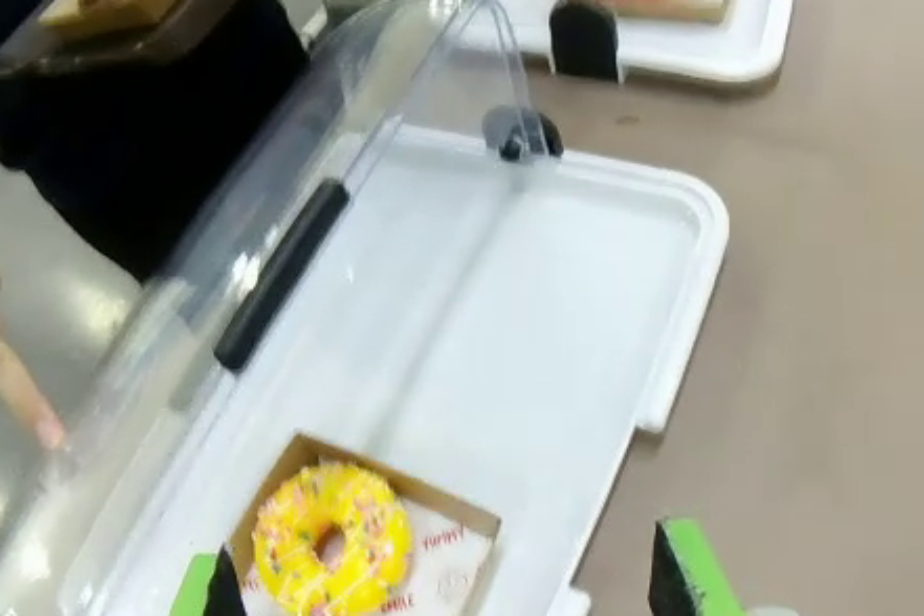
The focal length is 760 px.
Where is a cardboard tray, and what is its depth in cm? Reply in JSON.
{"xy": [309, 451], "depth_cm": 45.3}
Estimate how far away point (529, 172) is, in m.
0.536
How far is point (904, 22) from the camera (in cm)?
53.7
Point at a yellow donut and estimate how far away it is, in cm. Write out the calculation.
Pixel: (327, 497)
Endpoints: (277, 599), (388, 488)
Apparent size = √((388 − 277)² + (599 − 488)²) = 157 px
Real size ≈ 8.9 cm
Depth = focal length × real size ÷ apparent size = 760 × 8.9 ÷ 157 = 43.1 cm
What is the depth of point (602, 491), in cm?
40.3
